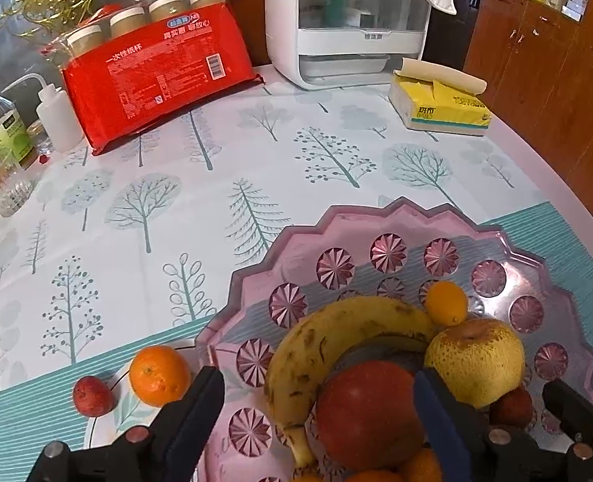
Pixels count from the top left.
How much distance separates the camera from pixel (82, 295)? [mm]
Roughly 258 mm from the viewpoint.

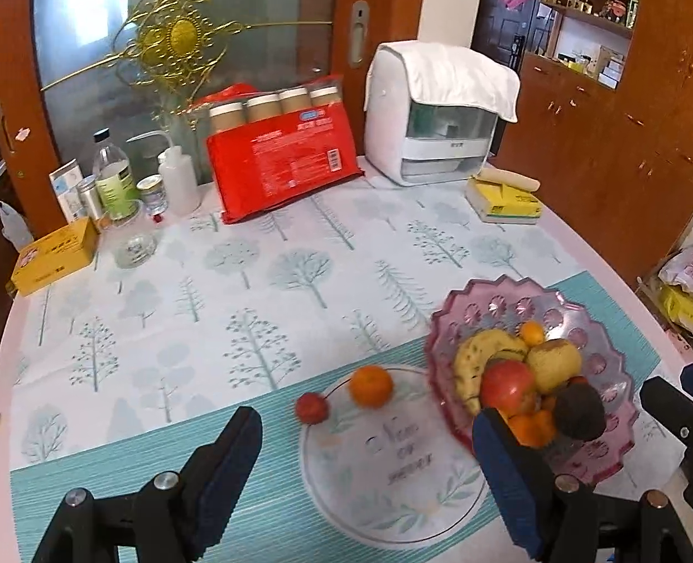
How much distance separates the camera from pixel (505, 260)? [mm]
Roughly 539 mm from the viewpoint.

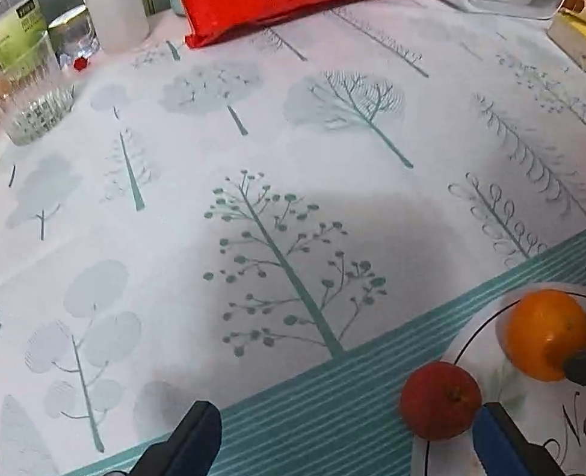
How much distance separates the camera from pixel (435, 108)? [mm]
Roughly 264 mm from the viewpoint.

